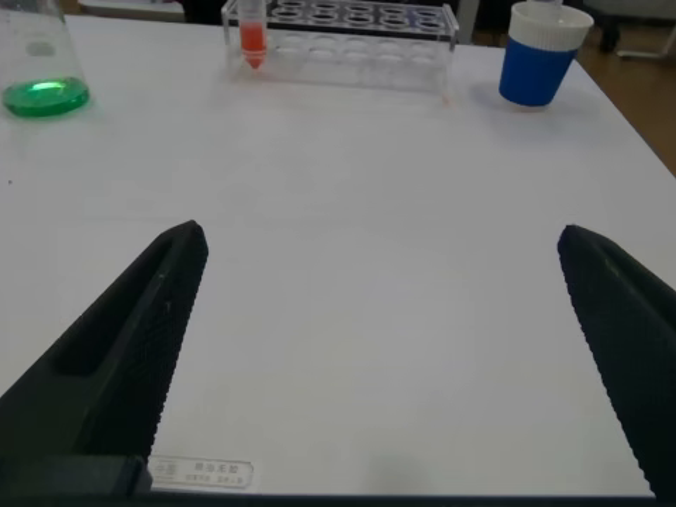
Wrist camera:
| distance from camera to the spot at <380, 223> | 34.5 centimeters |
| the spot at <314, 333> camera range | 26.9 centimeters |
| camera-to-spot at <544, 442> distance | 22.7 centimeters |
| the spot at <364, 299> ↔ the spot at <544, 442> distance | 12.7 centimeters |
